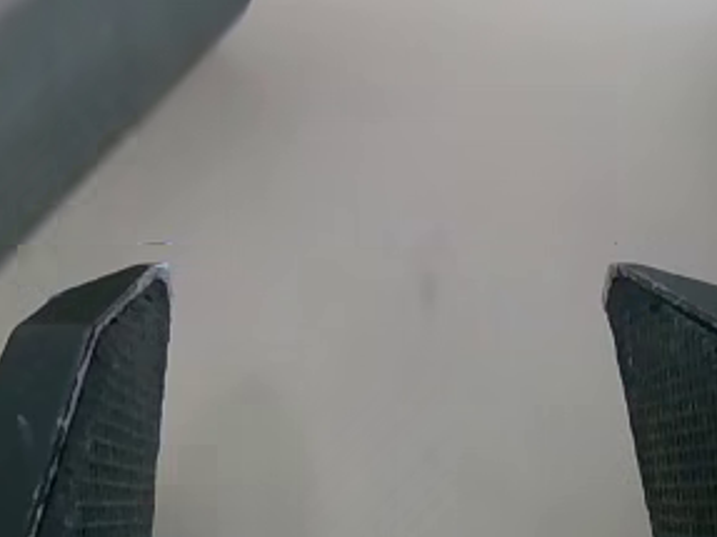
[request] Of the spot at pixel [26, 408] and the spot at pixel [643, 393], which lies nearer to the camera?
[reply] spot at pixel [26, 408]
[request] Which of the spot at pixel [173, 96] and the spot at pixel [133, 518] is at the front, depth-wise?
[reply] spot at pixel [133, 518]
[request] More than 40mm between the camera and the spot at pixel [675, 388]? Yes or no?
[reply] yes
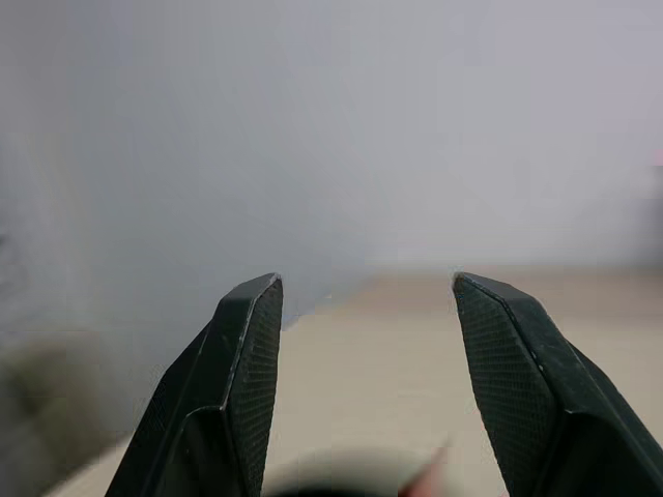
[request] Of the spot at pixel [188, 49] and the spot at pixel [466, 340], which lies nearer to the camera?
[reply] spot at pixel [466, 340]
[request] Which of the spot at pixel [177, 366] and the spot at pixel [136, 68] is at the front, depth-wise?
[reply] spot at pixel [177, 366]
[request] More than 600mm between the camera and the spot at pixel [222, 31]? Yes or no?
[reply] yes
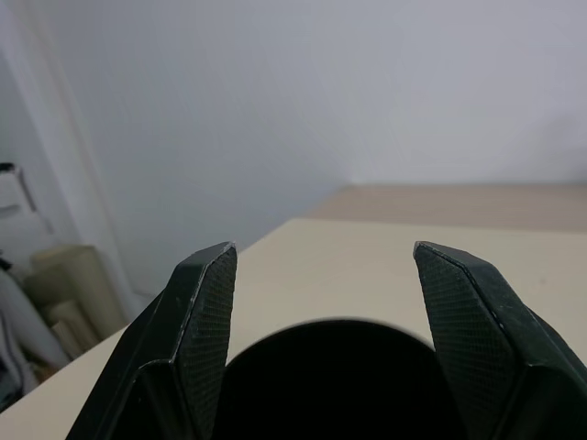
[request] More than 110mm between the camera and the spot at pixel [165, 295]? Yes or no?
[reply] no
